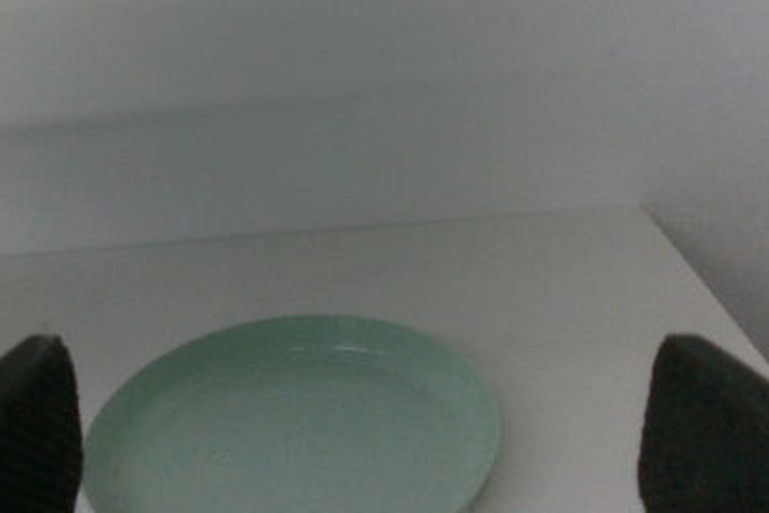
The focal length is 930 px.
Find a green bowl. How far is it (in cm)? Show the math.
Pixel: (294, 427)
Opposite edges: (94, 421), (499, 421)
Size in pixels = 499 − 94 = 405 px
Real size ≈ 19.3 cm
Distance = focal length × real size ÷ size in pixels = 930 × 19.3 ÷ 405 = 44.3 cm
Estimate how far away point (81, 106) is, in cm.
64.8
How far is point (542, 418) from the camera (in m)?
0.449
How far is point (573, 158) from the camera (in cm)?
65.6
